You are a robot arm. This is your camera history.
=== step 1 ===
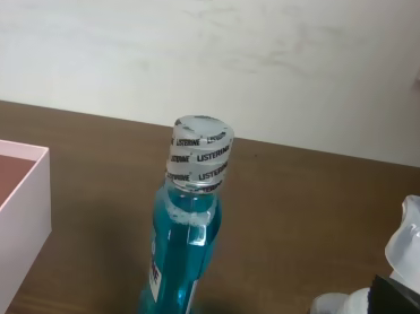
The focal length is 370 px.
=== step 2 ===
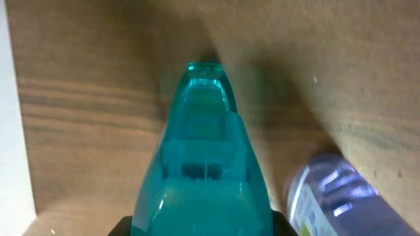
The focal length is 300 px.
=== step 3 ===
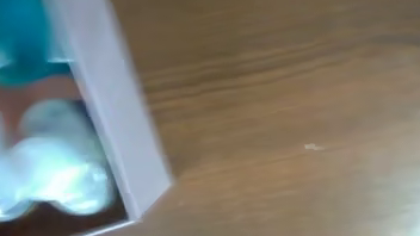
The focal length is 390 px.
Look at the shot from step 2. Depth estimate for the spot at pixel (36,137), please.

198 millimeters

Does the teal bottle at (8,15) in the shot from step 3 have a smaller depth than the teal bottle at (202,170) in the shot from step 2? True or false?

false

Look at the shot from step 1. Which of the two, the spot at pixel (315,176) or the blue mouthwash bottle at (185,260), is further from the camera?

the spot at pixel (315,176)

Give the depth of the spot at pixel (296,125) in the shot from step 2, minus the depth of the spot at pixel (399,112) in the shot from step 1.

-422 millimeters

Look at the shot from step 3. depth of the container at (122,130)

306 millimeters

